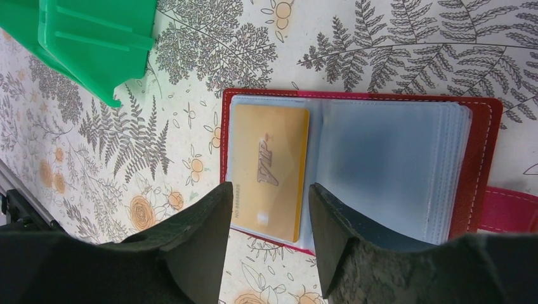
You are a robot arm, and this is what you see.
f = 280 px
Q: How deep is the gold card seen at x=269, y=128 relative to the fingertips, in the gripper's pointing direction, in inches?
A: 1.7 inches
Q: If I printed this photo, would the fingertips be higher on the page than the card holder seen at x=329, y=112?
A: No
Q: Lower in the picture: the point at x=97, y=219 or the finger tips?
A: The point at x=97, y=219
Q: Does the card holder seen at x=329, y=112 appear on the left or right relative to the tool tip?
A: Right
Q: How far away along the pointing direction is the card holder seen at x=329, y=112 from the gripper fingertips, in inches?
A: 1.4 inches
